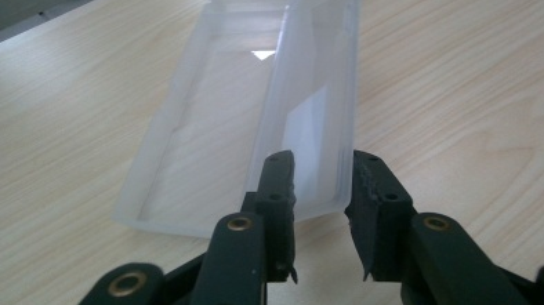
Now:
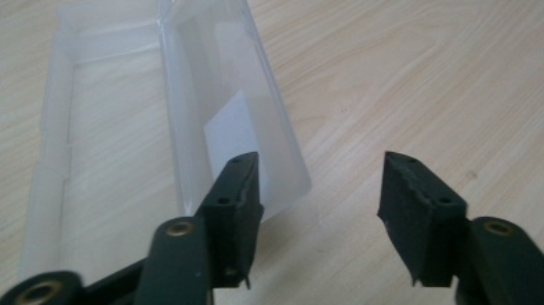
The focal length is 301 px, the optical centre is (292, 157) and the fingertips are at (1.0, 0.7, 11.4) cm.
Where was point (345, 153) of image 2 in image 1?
out of view
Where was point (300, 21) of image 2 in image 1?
[479, 32]
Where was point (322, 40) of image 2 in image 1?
[511, 54]
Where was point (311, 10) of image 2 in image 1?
[491, 18]
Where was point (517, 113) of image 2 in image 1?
out of view
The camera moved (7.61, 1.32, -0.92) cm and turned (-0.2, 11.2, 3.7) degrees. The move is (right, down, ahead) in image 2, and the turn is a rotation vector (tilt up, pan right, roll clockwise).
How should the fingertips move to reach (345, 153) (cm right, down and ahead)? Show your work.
Same point in image 1: out of view, so can't triangulate
Depth ≈ 18.1 cm
Right of the camera = (x − centre x) × depth ÷ focal length = (345 − 292) × 18.1 ÷ 301 = 3.2 cm
Down from the camera = (y − centre y) × depth ÷ focal length = (153 − 157) × 18.1 ÷ 301 = -0.2 cm
Offset = (right, down, depth) − fingertips = (3.2, -0.2, 18.1) − (1.0, 0.7, 11.4) = (2.2, -0.9, 6.7) cm
Is that point where the fingertips would close? no
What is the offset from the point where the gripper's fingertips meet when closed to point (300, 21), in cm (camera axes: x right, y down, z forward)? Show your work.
Same point in image 1: (479, 32)
Lens distortion: small
Without the rotation = (479, 32) rotated by (0.2, -11.2, -3.7) degrees = (398, 33)
Parallax in x = 398 − 300 = 98 px
Pixels from centre = 398 − 292 = 106 px
Depth = (focal length × move right − pixels from centre × move ahead) ÷ parallax = (301 × 7.61 − 106 × (-0.92)) ÷ 98 = (2290.61 − (-97.52)) ÷ 98 = 2388.13 ÷ 98 = 24.4 cm
Right of the camera = (x − centre x) × depth ÷ focal length = (300 − 292) × 24.4 ÷ 301 = 0.6 cm
Down from the camera = (y − centre y) × depth ÷ focal length = (21 − 157) × 24.4 ÷ 301 = -11.0 cm
Offset = (right, down, depth) − fingertips = (0.6, -11.0, 24.4) − (1.0, 0.7, 11.4) = (-0.4, -11.7, 13.0) cm
Is that point where the fingertips would close? no
